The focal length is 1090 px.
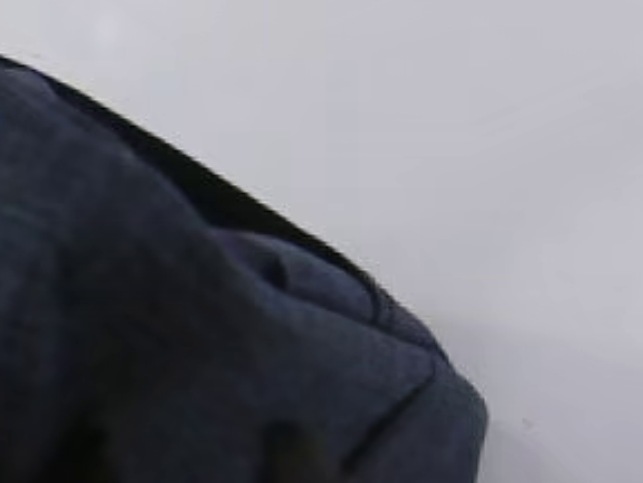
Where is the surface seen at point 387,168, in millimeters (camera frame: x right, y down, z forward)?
(16, -18, 283)

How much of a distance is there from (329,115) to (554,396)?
3.62 inches

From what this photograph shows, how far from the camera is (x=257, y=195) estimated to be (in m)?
0.29

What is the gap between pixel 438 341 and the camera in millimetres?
265

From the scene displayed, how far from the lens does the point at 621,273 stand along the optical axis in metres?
0.26

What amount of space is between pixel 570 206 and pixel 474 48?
5.0 centimetres

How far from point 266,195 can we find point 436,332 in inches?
2.25

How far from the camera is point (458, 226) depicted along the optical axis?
27.4 cm

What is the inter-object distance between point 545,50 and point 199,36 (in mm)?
93

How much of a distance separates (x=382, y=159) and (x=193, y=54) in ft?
0.21

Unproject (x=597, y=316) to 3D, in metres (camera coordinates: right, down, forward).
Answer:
(0.062, 0.017, 0.260)

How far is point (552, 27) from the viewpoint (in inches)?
11.29

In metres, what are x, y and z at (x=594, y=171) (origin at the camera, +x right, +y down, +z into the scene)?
(0.064, -0.017, 0.272)

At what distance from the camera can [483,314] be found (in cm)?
26.5

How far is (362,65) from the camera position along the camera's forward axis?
0.29m

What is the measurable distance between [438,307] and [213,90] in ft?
0.29

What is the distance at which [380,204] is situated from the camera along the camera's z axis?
280mm

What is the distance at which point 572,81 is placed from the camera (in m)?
0.28
